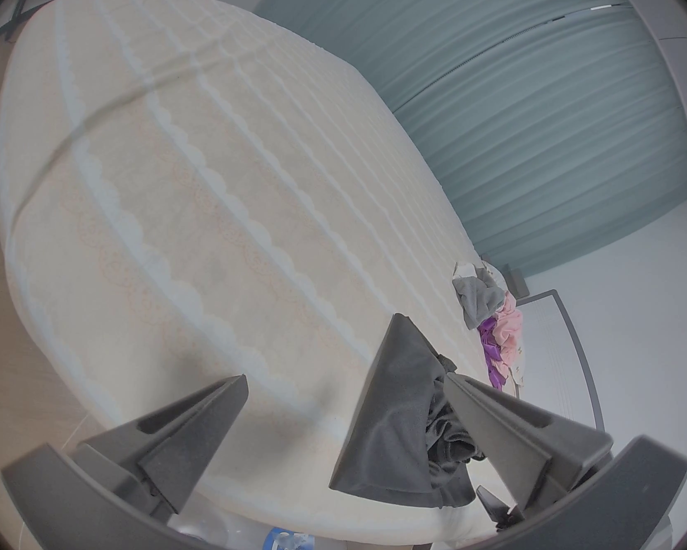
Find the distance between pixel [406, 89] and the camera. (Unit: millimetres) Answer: 1129
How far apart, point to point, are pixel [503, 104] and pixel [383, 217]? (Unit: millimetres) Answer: 1504
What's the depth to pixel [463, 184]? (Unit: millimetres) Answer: 1355
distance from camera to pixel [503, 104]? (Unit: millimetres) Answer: 927
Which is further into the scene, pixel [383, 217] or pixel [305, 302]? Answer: pixel [383, 217]
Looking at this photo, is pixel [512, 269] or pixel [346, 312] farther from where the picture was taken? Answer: pixel [512, 269]
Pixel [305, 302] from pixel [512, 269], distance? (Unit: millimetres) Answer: 2006
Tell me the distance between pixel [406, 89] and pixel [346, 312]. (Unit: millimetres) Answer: 1644
